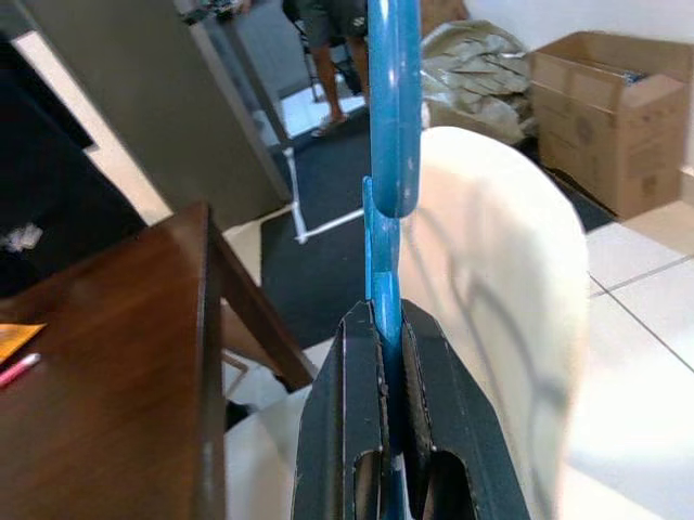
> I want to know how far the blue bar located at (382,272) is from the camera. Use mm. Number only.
90
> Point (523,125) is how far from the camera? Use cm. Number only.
135.6
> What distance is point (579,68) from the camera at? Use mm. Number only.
1051
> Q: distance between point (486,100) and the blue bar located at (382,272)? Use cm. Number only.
148.5
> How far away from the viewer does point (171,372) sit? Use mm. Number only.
355
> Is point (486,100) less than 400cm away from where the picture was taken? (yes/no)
yes
